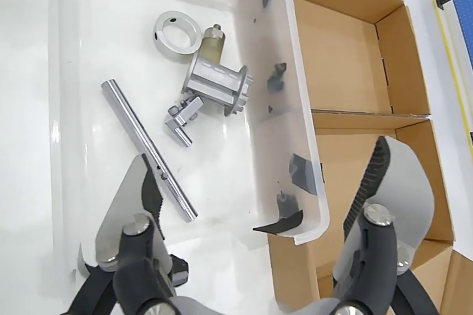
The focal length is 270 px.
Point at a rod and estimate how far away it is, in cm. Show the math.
Position in the image: (130, 120)
Opposite edges: (105, 81), (191, 221)
Span in the image = √((191 - 105)² + (221 - 81)²) = 164 px
Actual span ≈ 14.8 cm
Depth = focal length · actual span / span in the image = 270 · 14.8 / 164 = 24.4 cm
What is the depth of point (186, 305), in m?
0.065
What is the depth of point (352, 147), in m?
0.423
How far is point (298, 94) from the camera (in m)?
0.256
